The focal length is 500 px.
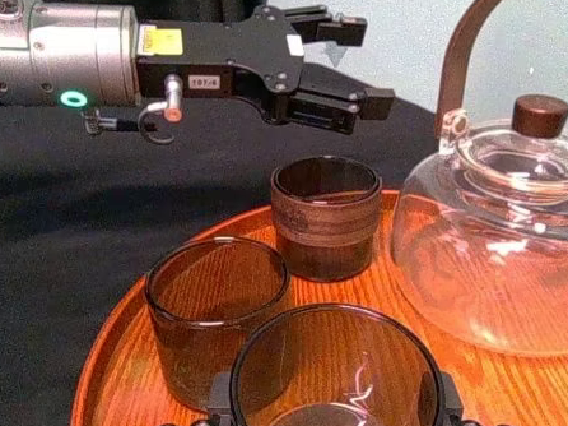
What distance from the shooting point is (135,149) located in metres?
0.542

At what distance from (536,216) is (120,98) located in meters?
0.244

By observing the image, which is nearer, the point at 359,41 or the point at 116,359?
the point at 116,359

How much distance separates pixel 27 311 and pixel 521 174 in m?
0.301

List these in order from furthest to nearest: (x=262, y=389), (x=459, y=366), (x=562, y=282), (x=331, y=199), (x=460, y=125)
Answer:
(x=331, y=199), (x=460, y=125), (x=459, y=366), (x=562, y=282), (x=262, y=389)

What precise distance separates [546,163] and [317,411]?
0.168 m

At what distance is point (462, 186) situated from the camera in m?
0.264

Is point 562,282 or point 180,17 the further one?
point 180,17

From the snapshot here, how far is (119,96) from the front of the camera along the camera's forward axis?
310mm

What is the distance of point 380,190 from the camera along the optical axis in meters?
0.312

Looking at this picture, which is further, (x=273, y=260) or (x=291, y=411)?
(x=273, y=260)

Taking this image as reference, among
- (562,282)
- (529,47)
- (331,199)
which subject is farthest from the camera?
(529,47)

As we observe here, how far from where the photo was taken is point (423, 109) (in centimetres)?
63.6

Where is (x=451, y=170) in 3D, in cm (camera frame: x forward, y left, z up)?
(27.8, -9.4, 2.4)

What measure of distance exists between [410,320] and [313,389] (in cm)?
11.2

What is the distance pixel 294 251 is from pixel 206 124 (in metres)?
0.324

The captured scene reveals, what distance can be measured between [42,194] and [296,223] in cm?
26.8

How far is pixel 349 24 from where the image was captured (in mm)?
359

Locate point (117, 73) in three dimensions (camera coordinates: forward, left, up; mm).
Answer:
(300, 96, 81)

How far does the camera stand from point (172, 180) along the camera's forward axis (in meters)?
0.476

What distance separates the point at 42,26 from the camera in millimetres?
289

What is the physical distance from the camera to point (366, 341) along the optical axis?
0.186m

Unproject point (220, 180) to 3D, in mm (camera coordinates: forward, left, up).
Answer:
(473, 58, 30)
